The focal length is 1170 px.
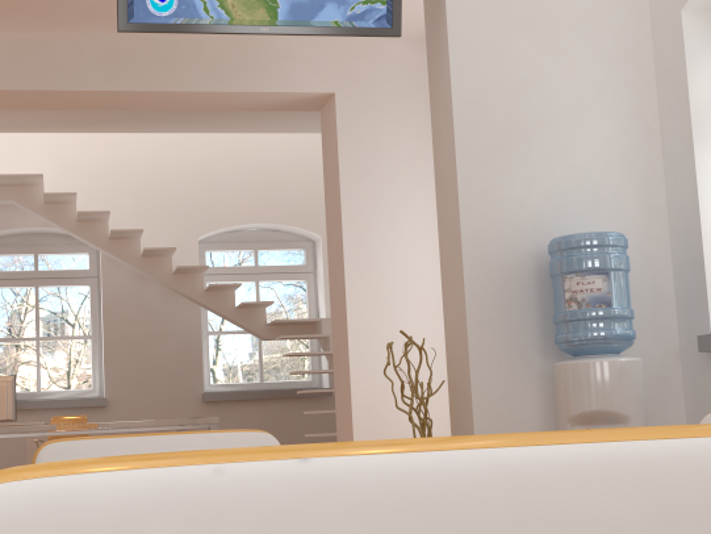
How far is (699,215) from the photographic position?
19.0 ft

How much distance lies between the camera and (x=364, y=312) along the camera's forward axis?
8.16 metres

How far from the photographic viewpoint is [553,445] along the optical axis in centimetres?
93

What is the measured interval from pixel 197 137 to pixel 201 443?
8.16 m

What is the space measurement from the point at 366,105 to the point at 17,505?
25.1 ft

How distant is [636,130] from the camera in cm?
610

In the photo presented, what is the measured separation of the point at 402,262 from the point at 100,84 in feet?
7.99

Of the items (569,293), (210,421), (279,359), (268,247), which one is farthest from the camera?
(279,359)

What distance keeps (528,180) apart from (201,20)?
1808mm

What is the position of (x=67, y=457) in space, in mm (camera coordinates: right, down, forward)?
(-1018, 672, 4075)

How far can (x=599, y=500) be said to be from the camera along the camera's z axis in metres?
0.92

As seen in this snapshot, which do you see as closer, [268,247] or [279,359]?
[268,247]

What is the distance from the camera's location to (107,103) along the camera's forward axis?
27.0 feet

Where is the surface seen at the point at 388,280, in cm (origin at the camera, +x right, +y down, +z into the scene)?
(23, 10, 823)

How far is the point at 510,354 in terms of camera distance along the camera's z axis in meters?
5.77

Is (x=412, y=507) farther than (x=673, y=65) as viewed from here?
No

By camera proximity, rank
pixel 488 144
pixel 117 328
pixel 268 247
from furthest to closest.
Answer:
pixel 268 247 > pixel 117 328 > pixel 488 144

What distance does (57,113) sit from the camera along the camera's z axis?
989 cm

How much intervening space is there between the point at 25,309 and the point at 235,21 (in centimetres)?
868

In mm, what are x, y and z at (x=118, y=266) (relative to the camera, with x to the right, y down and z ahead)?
(-2395, -7, 11695)

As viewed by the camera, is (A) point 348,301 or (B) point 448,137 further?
(A) point 348,301

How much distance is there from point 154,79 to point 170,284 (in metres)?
3.45

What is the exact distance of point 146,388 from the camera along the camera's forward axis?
11.6 m
